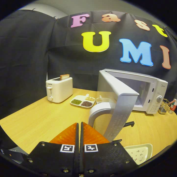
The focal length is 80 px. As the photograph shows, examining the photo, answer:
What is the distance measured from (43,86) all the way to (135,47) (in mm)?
1121

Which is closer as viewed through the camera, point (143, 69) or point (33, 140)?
point (33, 140)

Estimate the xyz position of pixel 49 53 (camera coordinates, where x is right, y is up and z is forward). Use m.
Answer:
(-0.455, 0.490, 0.803)

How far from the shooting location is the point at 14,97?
0.49m

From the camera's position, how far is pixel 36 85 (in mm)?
744

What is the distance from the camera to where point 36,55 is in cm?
64.3

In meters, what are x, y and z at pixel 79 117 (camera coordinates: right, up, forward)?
(-0.042, -0.164, 0.374)

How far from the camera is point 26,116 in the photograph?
1.028 feet

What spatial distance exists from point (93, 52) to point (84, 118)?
69.9 cm

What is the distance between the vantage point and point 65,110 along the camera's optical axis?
1.378 ft

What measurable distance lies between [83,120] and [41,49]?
0.90 metres

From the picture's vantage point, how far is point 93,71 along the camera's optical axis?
2.605 feet

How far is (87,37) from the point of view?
701 millimetres

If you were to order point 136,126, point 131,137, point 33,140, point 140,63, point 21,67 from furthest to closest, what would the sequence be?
point 140,63, point 21,67, point 136,126, point 131,137, point 33,140

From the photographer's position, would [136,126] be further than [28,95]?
No

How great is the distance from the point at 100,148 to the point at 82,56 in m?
0.85

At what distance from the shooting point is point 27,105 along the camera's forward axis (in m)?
0.64
